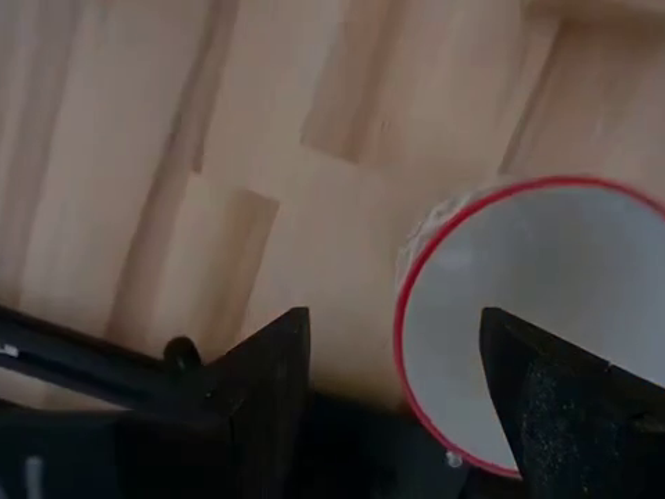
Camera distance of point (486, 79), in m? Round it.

0.20 m

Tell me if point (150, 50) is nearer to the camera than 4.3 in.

no

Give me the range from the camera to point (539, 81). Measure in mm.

200 mm

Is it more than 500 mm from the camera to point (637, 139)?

no

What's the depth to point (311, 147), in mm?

216 mm

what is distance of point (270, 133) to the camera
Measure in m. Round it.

0.22 m

